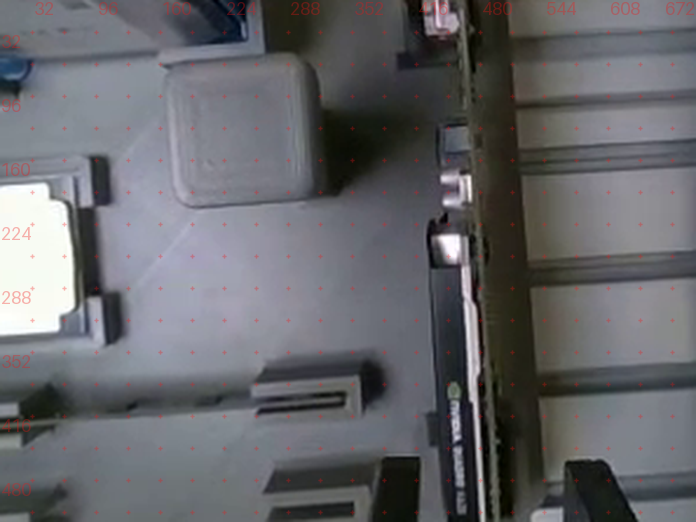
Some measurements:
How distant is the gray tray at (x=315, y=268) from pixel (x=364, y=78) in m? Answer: They're about 0.067 m apart.
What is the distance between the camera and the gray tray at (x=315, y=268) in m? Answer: Approximately 0.320 m.
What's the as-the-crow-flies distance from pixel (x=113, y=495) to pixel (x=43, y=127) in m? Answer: It comes to 0.129 m.
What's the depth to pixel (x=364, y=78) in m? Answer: About 0.313 m.
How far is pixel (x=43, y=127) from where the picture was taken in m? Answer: Somewhere near 0.322 m.
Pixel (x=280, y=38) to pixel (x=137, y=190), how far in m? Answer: Estimated: 0.071 m.
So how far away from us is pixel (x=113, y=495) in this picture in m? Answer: 0.333 m or so.
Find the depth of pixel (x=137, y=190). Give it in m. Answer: Approximately 0.322 m.
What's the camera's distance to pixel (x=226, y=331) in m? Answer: Estimated at 0.324 m.
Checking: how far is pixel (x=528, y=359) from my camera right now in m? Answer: Maybe 0.318 m.
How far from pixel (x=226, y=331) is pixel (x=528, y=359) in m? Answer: About 0.104 m, straight-line.
